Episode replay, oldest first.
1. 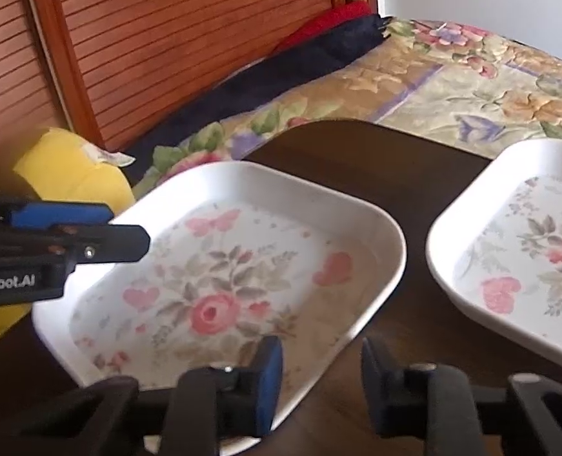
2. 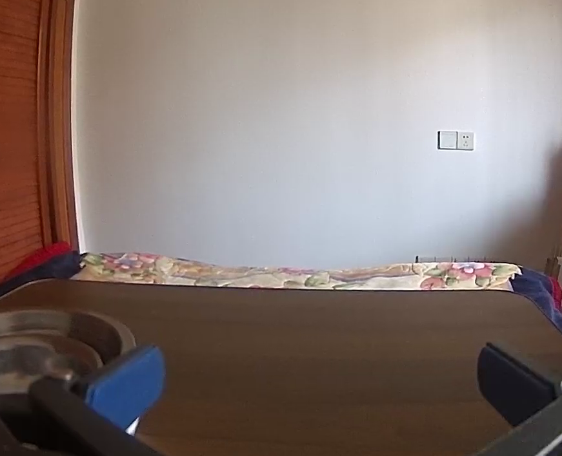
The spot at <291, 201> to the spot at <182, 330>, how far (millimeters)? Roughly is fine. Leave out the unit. 1772
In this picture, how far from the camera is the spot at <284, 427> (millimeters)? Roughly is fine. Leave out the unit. 296
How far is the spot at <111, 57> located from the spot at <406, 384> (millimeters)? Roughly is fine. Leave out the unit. 2343
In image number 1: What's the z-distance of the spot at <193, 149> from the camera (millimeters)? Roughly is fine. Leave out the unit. 674
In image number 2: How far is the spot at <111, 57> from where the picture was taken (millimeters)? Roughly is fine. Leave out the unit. 2229
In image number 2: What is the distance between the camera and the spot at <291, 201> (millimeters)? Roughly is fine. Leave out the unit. 2207
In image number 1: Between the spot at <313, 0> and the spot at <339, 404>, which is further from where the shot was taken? spot at <313, 0>
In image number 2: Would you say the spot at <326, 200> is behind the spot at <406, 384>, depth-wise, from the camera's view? Yes.
